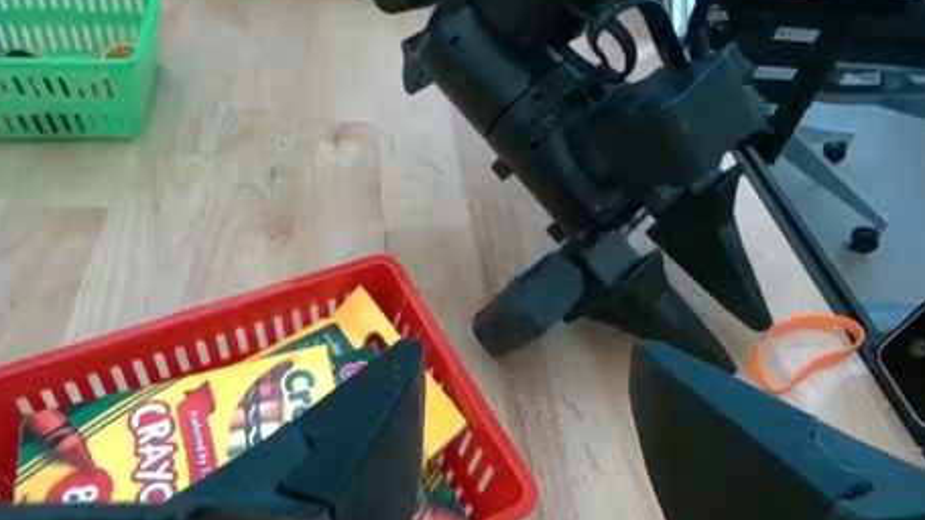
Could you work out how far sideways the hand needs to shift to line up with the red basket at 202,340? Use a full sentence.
The TCP must translate sideways to align with the red basket at 202,340, by 4.2 in left.
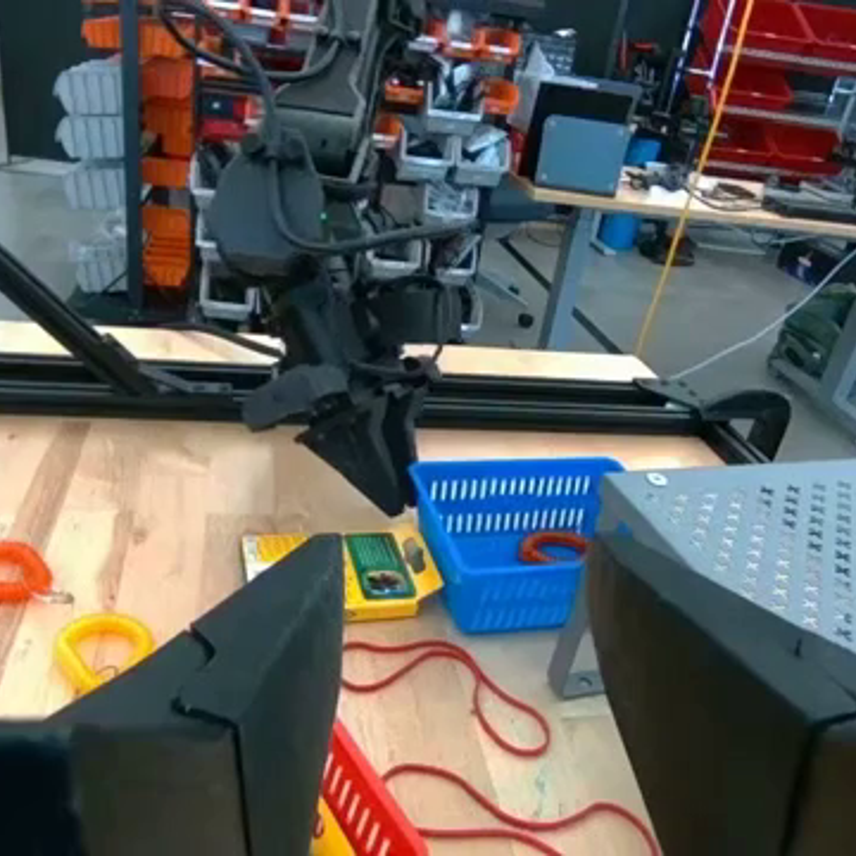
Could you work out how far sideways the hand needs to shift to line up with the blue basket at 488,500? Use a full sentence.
The TCP must translate sideways to align with the blue basket at 488,500, by 2.2 in right.
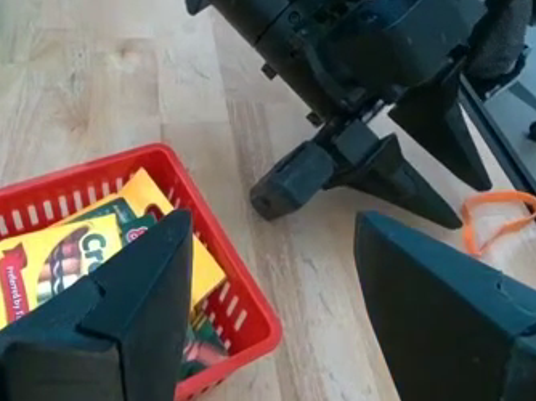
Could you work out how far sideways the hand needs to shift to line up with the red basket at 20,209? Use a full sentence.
The TCP must translate sideways to align with the red basket at 20,209, by 4.1 in left.
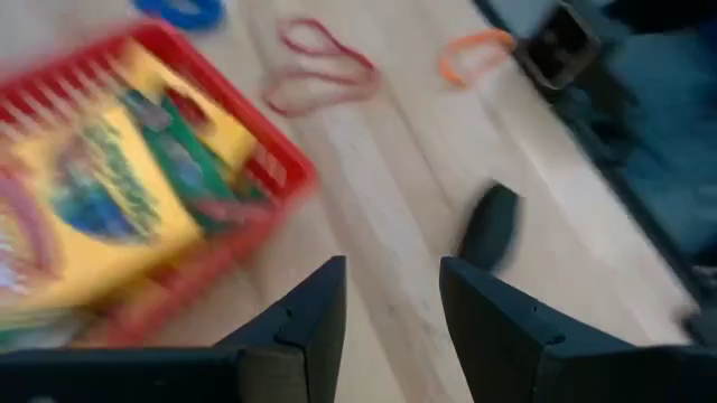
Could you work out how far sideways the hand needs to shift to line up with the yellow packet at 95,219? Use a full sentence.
The TCP must translate sideways to align with the yellow packet at 95,219, by 4.2 in left.
